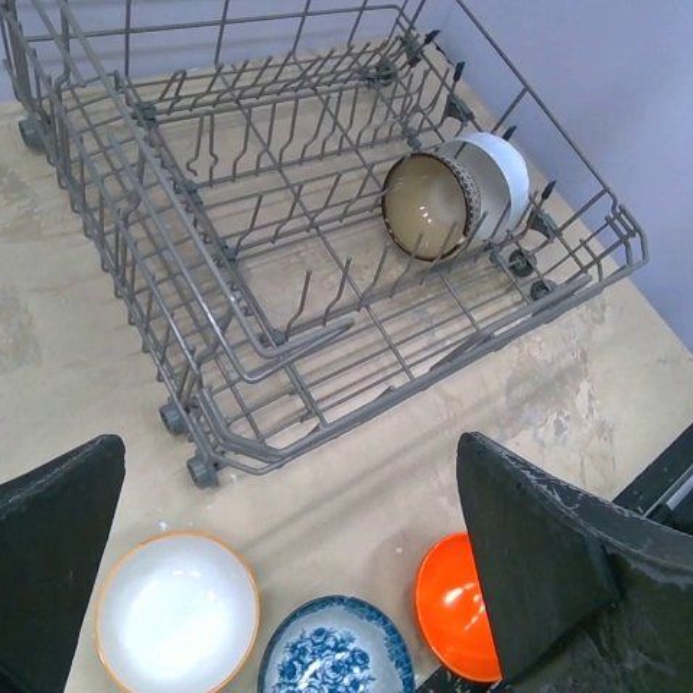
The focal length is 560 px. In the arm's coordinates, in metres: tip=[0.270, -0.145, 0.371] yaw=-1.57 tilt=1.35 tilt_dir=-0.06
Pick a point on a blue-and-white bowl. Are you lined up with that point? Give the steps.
Blue-and-white bowl: at (337, 646)
Going straight down, the gripper lands at: (180, 589)
Offset right in the image ≈ 0.129 m
Offset up in the image ≈ -0.038 m
Image right, in the arm's axes = (cos(yaw), sin(yaw)) = (cos(-1.57), sin(-1.57)) = (0.001, -1.000)
Image up, in the arm's axes = (-sin(yaw), cos(yaw)) = (1.000, 0.001)
Move = offset right × image right + offset up × image up = 0.129 × (0.001, -1.000) + (-0.038) × (1.000, 0.001) = (-0.038, -0.129) m
New position = tip + move = (0.270, -0.145) + (-0.038, -0.129) = (0.232, -0.274) m
Length of the move = √((-0.038)² + (-0.129)²) = 0.134 m
Lined up (within 0.02 m)? 0.134 ≥ 0.02, so no
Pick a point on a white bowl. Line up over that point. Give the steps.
White bowl: at (176, 609)
Going straight down, the gripper lands at: (180, 589)
Offset right in the image ≈ -0.001 m
Offset up in the image ≈ -0.015 m
Image right, in the arm's axes = (cos(yaw), sin(yaw)) = (cos(-1.57), sin(-1.57)) = (0.001, -1.000)
Image up, in the arm's axes = (-sin(yaw), cos(yaw)) = (1.000, 0.001)
Move = offset right × image right + offset up × image up = -0.001 × (0.001, -1.000) + (-0.015) × (1.000, 0.001) = (-0.015, 0.001) m
New position = tip + move = (0.270, -0.145) + (-0.015, 0.001) = (0.255, -0.144) m
Length of the move = √((-0.015)² + 0.001²) = 0.015 m
Already lined up (within 0.02 m)? 0.015 < 0.02, so yes
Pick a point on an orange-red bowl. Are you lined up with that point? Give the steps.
Orange-red bowl: at (452, 620)
Going straight down, the gripper lands at: (180, 589)
Offset right in the image ≈ 0.229 m
Offset up in the image ≈ -0.018 m
Image right, in the arm's axes = (cos(yaw), sin(yaw)) = (cos(-1.57), sin(-1.57)) = (0.001, -1.000)
Image up, in the arm's axes = (-sin(yaw), cos(yaw)) = (1.000, 0.001)
Move = offset right × image right + offset up × image up = 0.229 × (0.001, -1.000) + (-0.018) × (1.000, 0.001) = (-0.018, -0.229) m
New position = tip + move = (0.270, -0.145) + (-0.018, -0.229) = (0.252, -0.374) m
Length of the move = √((-0.018)² + (-0.229)²) = 0.230 m
Lined up (within 0.02 m)? 0.230 ≥ 0.02, so no
